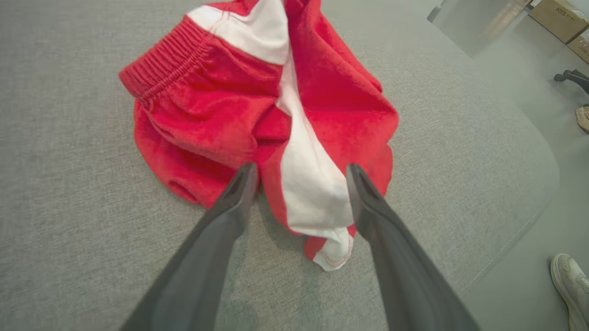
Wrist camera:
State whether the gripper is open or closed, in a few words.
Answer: It is open
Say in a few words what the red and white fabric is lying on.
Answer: A grey tabletop
From this vantage point, how far off is the elastic waistband near (161,60), in inches? Digits only.
Answer: 4.3
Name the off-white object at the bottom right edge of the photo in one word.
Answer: Shoe
